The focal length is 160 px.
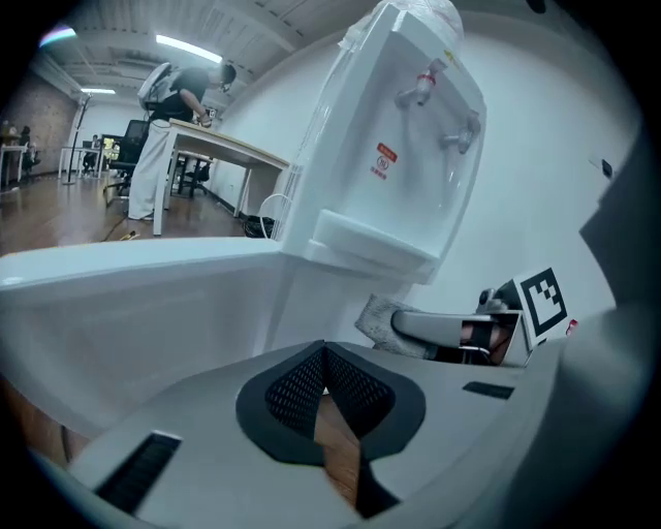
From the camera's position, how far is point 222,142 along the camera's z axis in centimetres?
73.8

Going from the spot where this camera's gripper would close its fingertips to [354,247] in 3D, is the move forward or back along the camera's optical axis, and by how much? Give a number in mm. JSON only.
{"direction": "forward", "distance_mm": 54}

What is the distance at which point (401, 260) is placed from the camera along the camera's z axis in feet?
0.617

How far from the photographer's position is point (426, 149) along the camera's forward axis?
186 mm

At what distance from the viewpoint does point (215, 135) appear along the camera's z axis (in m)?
0.681

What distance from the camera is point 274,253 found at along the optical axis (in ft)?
0.516

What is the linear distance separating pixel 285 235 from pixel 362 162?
12.7cm

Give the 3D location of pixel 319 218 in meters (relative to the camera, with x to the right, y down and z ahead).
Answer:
(-0.010, -0.044, 0.151)

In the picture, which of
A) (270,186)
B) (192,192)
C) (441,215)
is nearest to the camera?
(441,215)

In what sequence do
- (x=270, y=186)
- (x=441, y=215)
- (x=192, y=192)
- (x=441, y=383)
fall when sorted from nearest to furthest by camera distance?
(x=441, y=383) → (x=441, y=215) → (x=270, y=186) → (x=192, y=192)

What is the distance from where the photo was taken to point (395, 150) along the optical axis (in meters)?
0.174

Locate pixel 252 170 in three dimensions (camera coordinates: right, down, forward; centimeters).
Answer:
(-90.0, -107.6, 157.1)

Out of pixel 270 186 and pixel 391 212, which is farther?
pixel 270 186

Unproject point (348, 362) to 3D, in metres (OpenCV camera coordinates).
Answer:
(0.010, 0.054, 0.076)

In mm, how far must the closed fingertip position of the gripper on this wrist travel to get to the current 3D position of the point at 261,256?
100

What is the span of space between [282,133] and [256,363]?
1.841 metres

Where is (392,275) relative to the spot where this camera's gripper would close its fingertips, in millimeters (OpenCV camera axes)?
(85, -35, 108)

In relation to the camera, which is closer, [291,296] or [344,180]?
[344,180]

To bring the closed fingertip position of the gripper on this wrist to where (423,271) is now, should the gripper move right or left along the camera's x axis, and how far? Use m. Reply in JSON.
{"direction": "right", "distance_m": 0.154}

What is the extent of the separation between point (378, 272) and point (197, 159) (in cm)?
334.3

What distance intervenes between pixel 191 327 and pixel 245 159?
1.512m

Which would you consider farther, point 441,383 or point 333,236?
point 333,236

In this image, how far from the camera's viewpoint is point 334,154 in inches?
5.18

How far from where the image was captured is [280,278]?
0.188 meters

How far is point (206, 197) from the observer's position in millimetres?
2341

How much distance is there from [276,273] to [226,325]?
0.093 m

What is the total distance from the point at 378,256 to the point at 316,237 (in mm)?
76
